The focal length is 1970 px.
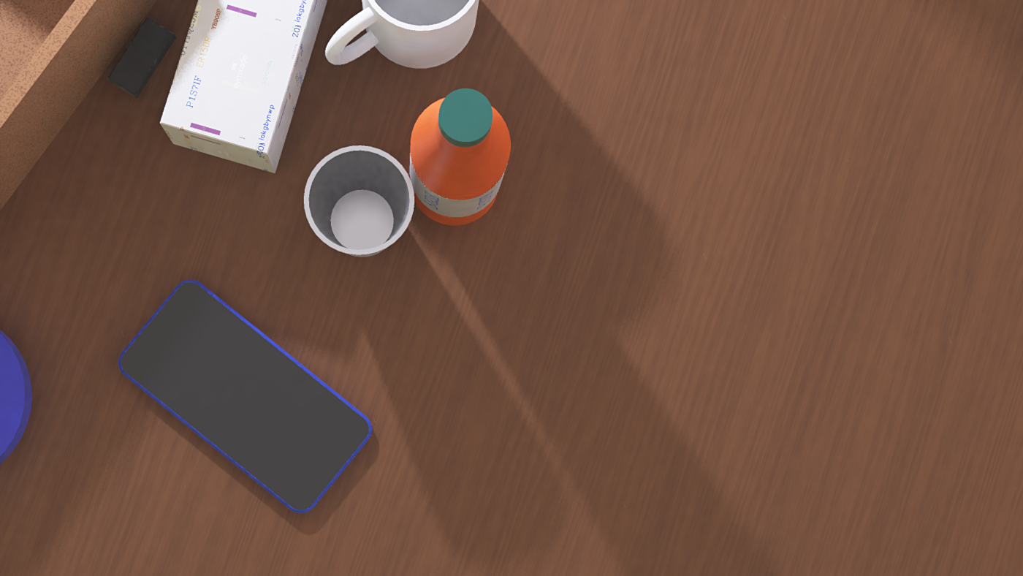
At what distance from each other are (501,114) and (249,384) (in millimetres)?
246

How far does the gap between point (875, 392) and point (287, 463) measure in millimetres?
393

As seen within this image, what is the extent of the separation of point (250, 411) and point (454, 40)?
0.903 ft

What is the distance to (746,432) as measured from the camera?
4.293 ft

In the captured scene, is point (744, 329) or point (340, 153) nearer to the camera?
point (340, 153)

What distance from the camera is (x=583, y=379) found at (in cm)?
130.6

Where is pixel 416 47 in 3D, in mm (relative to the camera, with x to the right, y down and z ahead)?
(-61, -154, 1260)

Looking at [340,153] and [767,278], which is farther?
[767,278]

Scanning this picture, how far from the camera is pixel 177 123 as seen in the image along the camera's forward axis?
123.3 centimetres

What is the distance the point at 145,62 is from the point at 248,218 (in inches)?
4.82

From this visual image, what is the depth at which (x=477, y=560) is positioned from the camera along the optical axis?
4.232ft

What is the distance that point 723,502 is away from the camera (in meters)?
1.303

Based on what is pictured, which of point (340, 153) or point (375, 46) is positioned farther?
point (375, 46)

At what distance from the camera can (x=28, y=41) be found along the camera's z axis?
1.306m

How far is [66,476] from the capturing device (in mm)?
1281

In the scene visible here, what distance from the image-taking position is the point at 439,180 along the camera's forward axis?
45.90 inches

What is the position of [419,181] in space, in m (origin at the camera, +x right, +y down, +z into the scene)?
(-0.056, -0.065, 1.203)
